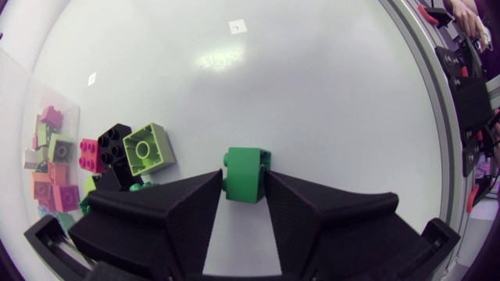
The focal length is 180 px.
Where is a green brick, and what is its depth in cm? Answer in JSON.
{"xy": [249, 169], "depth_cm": 9.8}
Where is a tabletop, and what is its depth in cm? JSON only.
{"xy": [313, 101], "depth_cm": 13.5}
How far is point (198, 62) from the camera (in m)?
0.15
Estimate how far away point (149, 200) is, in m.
0.04
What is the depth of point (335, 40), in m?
0.14
